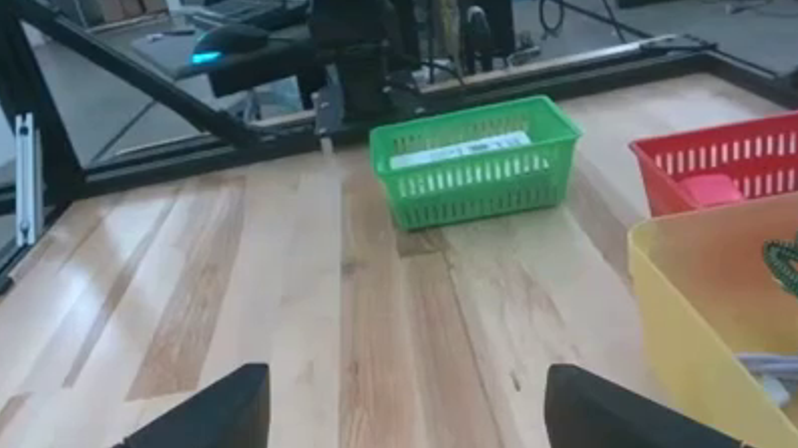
(1) Does the green bin located at (469, 163) fit in 73 millimetres of space side to side? Return a boolean.
Solution: false
